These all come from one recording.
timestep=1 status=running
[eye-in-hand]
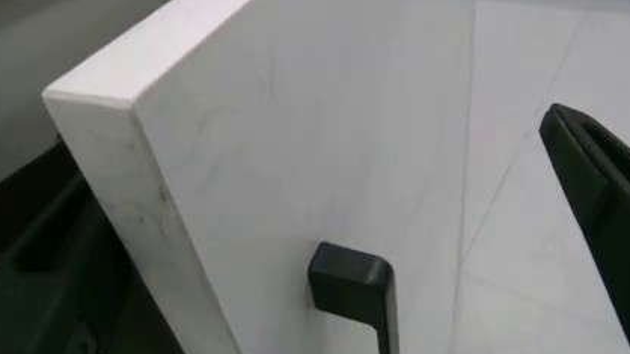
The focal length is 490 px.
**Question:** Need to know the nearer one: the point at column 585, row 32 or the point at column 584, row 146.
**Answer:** point at column 584, row 146

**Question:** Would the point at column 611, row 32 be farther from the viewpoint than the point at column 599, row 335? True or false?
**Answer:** True

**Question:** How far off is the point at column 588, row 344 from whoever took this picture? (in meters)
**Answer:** 0.772

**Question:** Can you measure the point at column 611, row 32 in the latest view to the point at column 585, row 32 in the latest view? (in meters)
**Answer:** 0.067

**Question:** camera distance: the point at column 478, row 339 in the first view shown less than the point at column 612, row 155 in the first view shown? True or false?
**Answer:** False

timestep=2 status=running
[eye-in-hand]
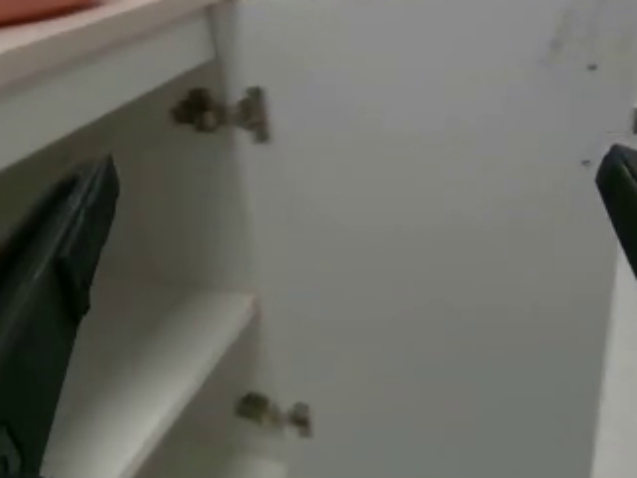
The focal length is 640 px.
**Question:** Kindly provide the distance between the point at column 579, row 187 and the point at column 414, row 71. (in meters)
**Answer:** 0.195

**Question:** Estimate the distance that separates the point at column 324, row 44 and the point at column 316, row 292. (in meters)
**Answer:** 0.290

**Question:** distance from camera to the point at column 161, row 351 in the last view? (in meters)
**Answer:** 0.697

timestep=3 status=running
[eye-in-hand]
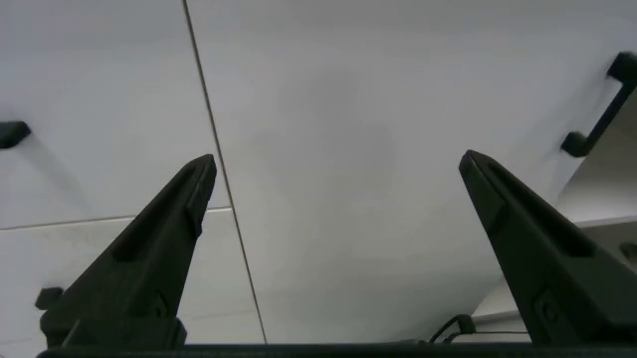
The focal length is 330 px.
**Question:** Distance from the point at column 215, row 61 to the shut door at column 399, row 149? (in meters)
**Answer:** 0.182

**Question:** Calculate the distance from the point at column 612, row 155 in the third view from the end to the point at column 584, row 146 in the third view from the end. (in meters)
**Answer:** 0.006

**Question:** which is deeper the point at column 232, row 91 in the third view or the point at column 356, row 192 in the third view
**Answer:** point at column 356, row 192 in the third view

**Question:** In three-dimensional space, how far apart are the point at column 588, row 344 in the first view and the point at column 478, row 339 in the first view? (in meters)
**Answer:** 0.168

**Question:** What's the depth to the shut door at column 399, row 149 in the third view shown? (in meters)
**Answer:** 0.315

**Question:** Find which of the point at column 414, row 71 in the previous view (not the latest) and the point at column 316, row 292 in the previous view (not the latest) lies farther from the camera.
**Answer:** point at column 316, row 292 in the previous view (not the latest)

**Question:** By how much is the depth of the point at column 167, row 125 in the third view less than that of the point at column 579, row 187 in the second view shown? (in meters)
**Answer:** 0.351

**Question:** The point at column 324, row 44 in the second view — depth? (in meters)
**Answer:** 0.627

